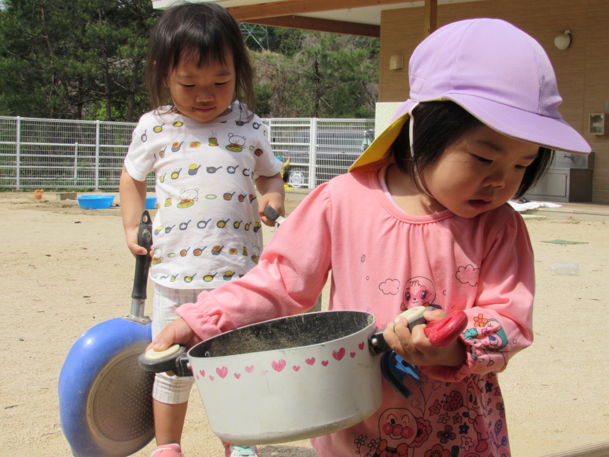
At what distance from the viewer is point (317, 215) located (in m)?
1.30

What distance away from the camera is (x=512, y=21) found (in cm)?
1290

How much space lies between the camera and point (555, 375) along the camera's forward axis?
10.2 ft

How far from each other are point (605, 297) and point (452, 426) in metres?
4.01

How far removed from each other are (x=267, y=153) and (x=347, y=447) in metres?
1.30

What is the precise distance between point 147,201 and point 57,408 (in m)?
7.28

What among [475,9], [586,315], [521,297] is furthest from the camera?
[475,9]

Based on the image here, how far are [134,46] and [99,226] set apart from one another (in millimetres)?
13100

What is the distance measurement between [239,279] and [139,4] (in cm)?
2130

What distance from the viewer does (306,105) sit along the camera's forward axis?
2550 cm

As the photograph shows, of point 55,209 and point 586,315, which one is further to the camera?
point 55,209

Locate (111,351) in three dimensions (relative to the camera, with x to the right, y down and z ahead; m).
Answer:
(-0.61, 0.39, 2.04)

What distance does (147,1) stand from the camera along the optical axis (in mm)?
20672

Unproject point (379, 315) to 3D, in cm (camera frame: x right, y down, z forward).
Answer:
(14, 17, 125)

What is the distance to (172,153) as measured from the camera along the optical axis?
84.9 inches

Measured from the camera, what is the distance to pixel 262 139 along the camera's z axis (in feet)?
7.53

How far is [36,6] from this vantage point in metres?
20.4

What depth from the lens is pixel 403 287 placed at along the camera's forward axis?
1226mm

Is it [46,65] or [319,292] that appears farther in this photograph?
[46,65]

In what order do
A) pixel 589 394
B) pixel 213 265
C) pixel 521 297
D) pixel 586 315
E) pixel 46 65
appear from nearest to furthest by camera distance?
1. pixel 521 297
2. pixel 213 265
3. pixel 589 394
4. pixel 586 315
5. pixel 46 65

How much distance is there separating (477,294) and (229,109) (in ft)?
4.40

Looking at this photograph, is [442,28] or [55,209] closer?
[442,28]

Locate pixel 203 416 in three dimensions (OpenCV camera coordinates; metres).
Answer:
(-0.40, 0.74, 2.56)
